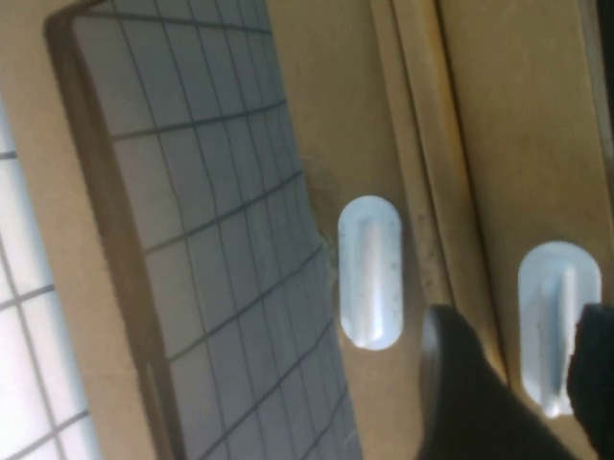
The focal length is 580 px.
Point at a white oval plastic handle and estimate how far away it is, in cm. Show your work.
Location: (369, 220)
Edge pixels: (369, 195), (371, 349)
Apparent span = sqrt((371 - 369)^2 + (349 - 195)^2) = 154 px
True span: about 4.1 cm
Depth = focal length * true span / apparent span = 580 * 4.1 / 154 = 15.4 cm
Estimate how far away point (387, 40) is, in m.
0.137
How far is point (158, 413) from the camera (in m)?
0.212
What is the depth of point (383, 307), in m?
0.150
